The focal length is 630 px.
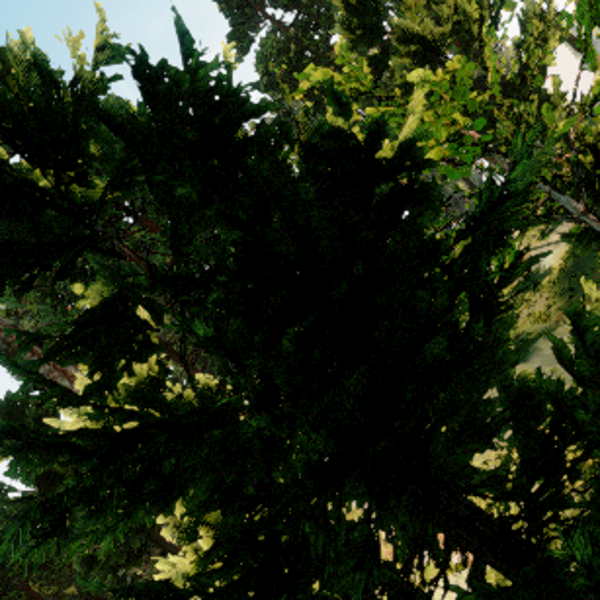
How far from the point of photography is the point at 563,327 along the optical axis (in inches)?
911

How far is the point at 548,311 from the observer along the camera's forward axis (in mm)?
30790

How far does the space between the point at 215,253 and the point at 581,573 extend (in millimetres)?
1233

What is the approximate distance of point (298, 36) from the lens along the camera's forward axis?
164 feet

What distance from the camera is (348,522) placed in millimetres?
2763

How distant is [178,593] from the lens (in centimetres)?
268

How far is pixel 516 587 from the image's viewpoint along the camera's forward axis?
153 centimetres

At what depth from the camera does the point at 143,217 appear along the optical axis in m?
30.1

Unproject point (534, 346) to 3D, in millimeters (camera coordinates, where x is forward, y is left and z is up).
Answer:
(22570, -9015, -1807)

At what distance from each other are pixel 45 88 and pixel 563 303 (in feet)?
101

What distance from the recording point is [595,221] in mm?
8429

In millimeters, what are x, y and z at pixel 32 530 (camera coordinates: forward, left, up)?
(2223, 870, -782)

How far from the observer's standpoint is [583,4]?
312 inches

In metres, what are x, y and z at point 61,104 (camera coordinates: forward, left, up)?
(2.99, 1.00, 0.84)

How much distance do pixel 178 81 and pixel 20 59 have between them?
141cm
